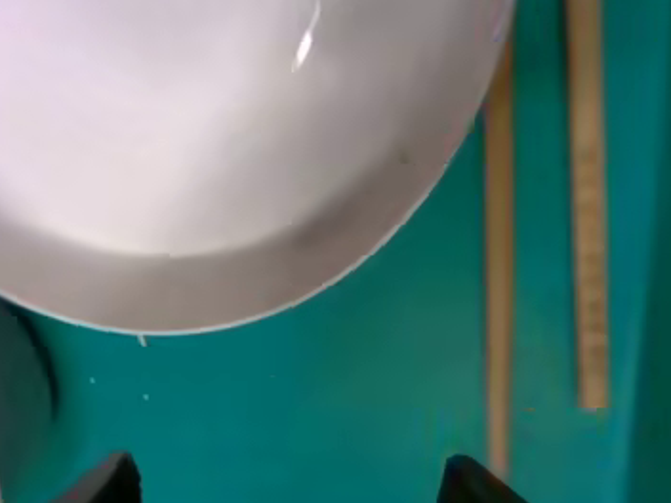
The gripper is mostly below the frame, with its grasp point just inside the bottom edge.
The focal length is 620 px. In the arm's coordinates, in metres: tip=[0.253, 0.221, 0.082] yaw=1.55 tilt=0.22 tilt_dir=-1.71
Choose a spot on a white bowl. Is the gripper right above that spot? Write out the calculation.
White bowl: at (145, 107)
Spot straight below the gripper: (354, 266)
Error right in the picture ≈ -0.057 m
Error up in the picture ≈ 0.043 m
Picture right, in the arm's axes = (cos(yaw), sin(yaw)) = (cos(1.55), sin(1.55)) = (0.021, 1.000)
Picture up, in the arm's axes = (-sin(yaw), cos(yaw)) = (-1.000, 0.021)
Move = error right * picture right + error up * picture up = -0.057 * (0.021, 1.000) + 0.043 * (-1.000, 0.021) = (-0.044, -0.056) m
Goal = tip + move = (0.253, 0.221) + (-0.044, -0.056) = (0.209, 0.165) m
Distance to move = sqrt((-0.044)^2 + (-0.056)^2) = 0.071 m
Lined up (within 0.02 m)? 0.071 >= 0.02, so no
